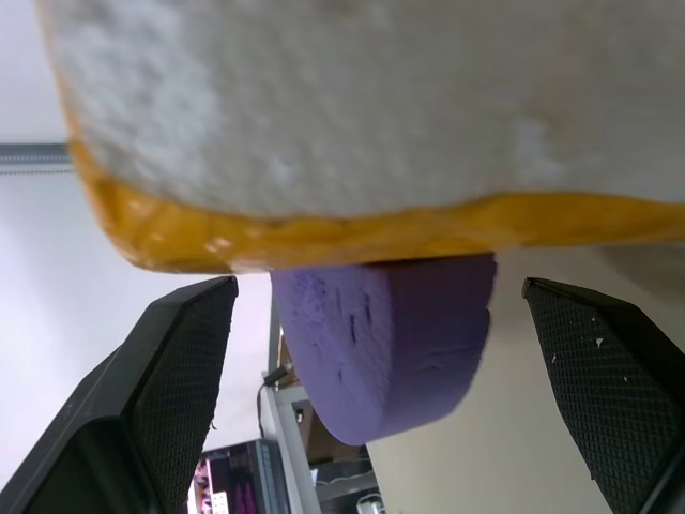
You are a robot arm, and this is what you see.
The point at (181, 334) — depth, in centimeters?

7.1 cm

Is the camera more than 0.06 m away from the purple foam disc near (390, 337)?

yes

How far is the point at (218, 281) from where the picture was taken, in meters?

0.090 m

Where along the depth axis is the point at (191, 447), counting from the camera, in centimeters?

7.3 cm

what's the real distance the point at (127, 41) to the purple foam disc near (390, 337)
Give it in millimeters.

62 mm

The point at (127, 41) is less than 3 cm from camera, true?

no

